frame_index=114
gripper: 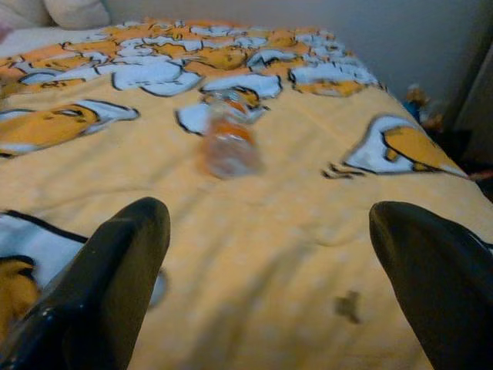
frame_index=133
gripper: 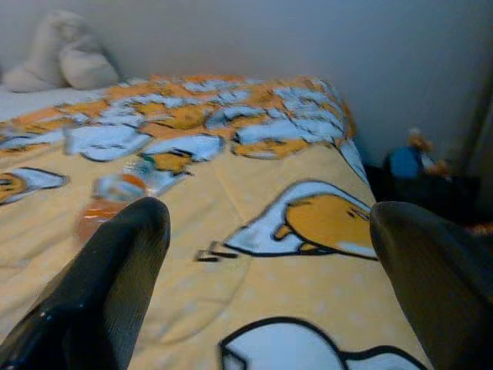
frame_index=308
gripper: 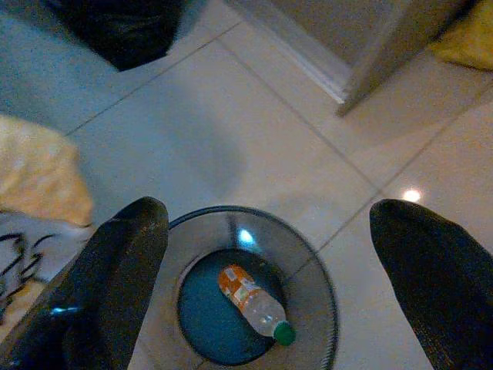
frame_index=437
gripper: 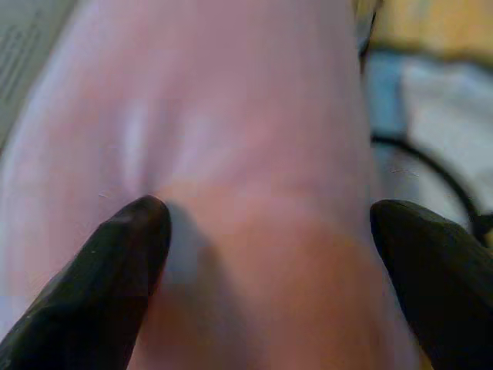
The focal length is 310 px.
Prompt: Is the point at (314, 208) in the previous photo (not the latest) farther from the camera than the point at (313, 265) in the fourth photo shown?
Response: Yes

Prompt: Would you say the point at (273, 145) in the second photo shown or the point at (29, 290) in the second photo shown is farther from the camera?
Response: The point at (273, 145) in the second photo shown

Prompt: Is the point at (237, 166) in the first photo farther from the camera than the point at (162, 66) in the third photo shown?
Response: No

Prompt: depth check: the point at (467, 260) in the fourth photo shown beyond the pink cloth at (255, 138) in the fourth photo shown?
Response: No

